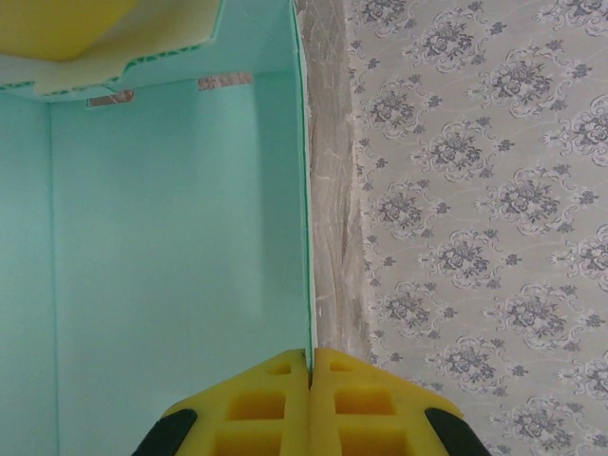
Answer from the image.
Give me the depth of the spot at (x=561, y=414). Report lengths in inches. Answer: 14.2
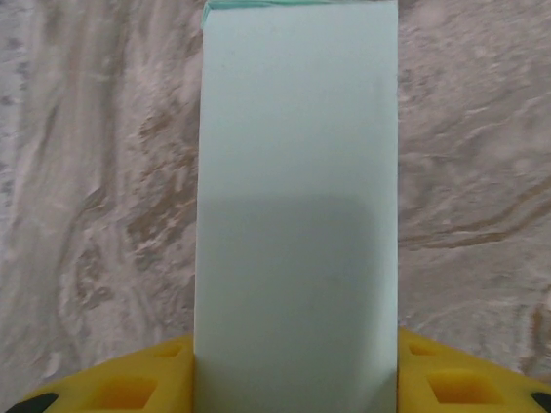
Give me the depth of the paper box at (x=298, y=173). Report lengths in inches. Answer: 3.0
